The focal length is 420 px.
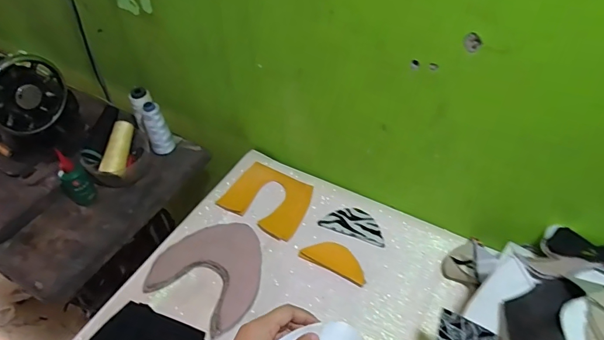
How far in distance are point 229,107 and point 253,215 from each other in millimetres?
222

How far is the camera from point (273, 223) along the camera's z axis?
729 millimetres

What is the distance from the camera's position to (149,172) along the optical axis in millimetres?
823

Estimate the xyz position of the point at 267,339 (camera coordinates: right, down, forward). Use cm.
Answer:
(-3.2, 15.6, 38.6)

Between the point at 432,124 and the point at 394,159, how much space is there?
0.337 ft

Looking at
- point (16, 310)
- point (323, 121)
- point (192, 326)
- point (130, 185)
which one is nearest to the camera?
point (192, 326)

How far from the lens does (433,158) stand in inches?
24.61

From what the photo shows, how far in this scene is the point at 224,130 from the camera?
2.913 ft

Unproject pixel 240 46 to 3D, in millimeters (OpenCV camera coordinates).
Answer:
(-101, -202, 686)

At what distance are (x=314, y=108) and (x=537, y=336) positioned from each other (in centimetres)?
44.2

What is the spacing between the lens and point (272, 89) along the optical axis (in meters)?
0.723

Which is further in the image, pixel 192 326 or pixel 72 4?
pixel 72 4

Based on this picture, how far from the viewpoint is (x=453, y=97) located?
53.9 centimetres

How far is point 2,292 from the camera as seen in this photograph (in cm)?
132.6

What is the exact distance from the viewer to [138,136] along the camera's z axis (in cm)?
85.9

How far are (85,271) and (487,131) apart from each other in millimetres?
649

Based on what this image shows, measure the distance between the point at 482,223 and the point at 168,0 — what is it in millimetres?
635

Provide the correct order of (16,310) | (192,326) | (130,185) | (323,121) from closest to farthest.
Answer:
(192,326), (323,121), (130,185), (16,310)

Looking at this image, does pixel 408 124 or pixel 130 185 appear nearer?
pixel 408 124

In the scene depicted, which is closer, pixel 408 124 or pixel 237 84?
pixel 408 124

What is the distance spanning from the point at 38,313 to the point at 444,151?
1.411 metres

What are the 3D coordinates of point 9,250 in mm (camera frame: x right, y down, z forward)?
(-498, 138, 714)

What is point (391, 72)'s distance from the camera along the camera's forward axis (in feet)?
1.866
